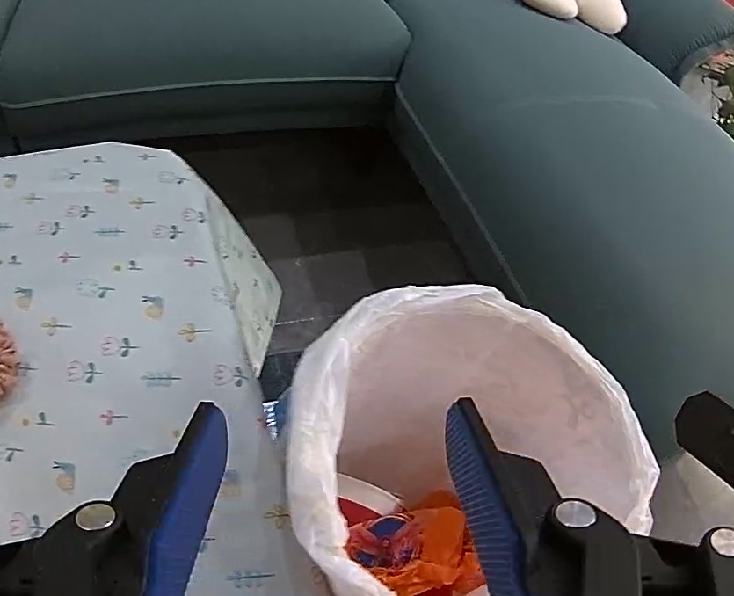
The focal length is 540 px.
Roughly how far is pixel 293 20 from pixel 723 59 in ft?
4.741

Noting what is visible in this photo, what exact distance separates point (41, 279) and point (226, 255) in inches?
7.55

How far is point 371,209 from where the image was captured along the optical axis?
113.8 cm

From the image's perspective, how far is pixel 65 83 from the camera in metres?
0.669

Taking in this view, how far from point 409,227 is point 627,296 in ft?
2.039

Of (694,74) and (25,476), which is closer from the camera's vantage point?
(25,476)

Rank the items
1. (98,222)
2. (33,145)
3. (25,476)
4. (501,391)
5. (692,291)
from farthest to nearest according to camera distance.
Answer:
(33,145)
(692,291)
(501,391)
(98,222)
(25,476)

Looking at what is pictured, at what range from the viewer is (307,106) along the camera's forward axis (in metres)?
0.898

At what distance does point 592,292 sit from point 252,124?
0.631m

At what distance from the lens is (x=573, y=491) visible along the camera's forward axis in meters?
0.390

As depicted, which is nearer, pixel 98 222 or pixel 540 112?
pixel 98 222

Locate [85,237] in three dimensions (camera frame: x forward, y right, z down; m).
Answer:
(0.376, -0.216, -0.045)

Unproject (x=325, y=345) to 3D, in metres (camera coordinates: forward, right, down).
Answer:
(0.320, -0.024, 0.028)

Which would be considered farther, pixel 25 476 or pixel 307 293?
pixel 307 293

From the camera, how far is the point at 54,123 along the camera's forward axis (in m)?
0.705

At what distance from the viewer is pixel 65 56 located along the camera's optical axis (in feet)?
2.157

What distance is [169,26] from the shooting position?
0.721m

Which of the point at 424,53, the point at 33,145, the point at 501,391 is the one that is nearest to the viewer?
the point at 501,391

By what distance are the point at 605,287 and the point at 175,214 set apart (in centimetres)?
45.7

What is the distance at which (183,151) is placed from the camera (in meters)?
1.095

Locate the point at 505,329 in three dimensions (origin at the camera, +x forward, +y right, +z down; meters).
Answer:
(0.401, 0.105, 0.024)

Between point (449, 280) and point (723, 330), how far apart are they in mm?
582

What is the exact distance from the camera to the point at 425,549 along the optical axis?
0.450 m
